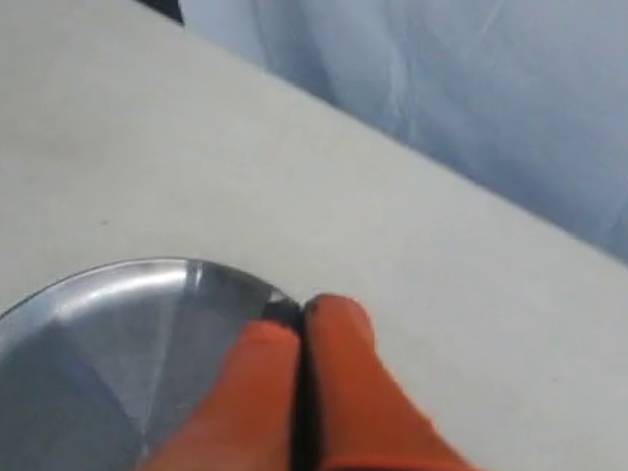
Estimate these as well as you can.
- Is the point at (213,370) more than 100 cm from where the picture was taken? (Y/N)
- N
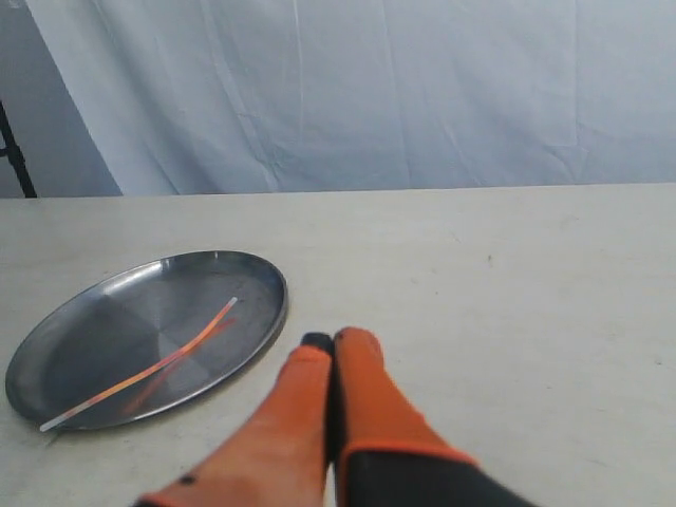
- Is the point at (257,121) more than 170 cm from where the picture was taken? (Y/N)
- N
